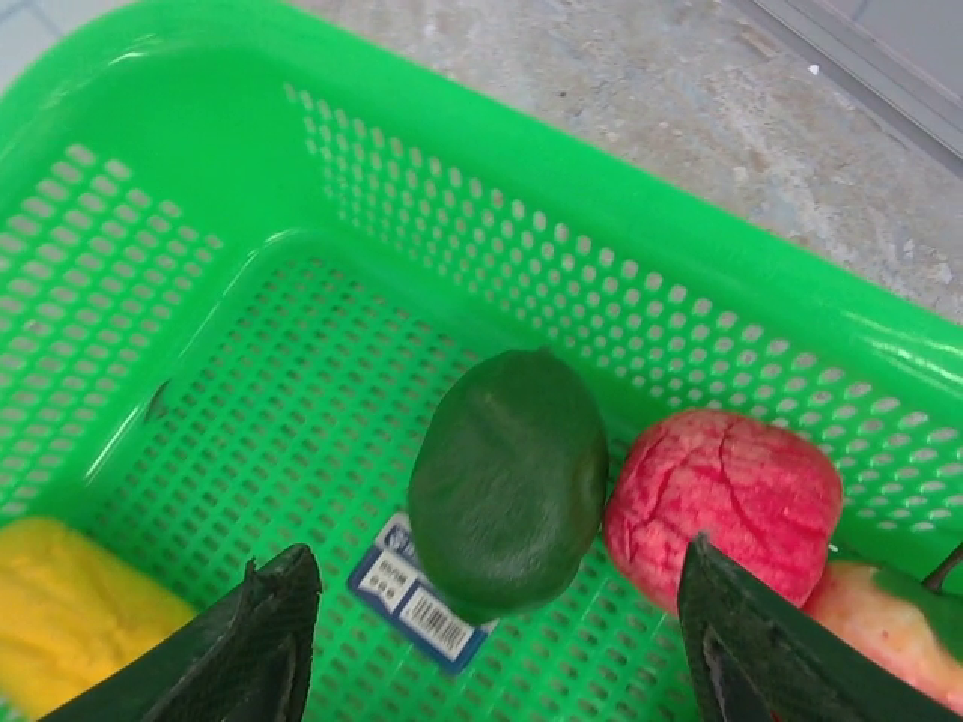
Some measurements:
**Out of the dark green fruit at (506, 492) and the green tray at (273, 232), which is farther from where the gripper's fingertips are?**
The green tray

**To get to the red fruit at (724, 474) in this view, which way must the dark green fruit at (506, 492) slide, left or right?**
Right

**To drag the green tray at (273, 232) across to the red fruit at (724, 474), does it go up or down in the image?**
Down

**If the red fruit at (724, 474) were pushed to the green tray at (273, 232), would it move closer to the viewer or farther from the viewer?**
Farther

